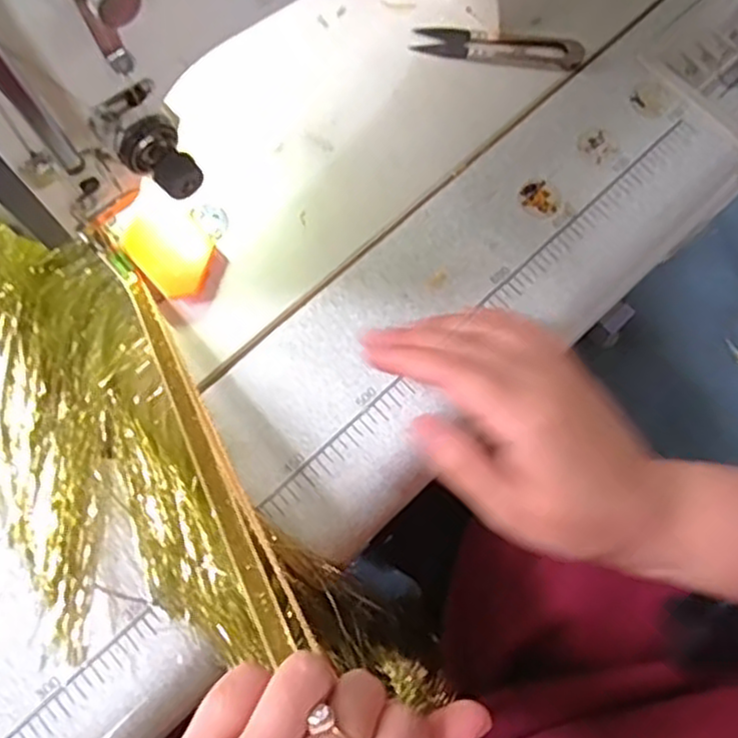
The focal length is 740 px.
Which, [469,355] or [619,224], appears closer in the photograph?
[469,355]

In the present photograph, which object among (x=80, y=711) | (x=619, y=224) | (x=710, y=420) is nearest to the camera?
(x=80, y=711)

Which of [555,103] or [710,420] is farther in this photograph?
[710,420]

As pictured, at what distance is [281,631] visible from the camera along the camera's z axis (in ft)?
0.95

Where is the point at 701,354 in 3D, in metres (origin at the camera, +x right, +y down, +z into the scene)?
(0.500, -0.021, 1.086)

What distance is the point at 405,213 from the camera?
0.41m

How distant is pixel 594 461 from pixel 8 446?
0.28 metres

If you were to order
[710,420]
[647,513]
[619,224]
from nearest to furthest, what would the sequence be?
[647,513] < [619,224] < [710,420]

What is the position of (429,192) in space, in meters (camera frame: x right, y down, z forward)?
(0.034, -0.100, 0.418)

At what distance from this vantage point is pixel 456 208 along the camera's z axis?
41.4 cm

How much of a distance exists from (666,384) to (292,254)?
81.0 cm

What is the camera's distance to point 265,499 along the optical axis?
14.65 inches

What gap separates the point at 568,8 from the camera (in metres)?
0.44

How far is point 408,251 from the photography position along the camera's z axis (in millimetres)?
409

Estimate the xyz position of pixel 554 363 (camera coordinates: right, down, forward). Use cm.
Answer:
(8.3, -0.2, 32.7)

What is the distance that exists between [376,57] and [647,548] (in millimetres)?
322

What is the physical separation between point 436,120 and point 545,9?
97 millimetres

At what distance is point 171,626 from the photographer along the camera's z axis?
353 mm

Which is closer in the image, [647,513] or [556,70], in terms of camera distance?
[647,513]

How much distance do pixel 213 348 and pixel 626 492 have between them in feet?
0.73

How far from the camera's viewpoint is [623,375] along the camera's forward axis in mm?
1076

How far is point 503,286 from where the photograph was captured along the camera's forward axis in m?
0.40

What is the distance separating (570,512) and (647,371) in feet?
2.73
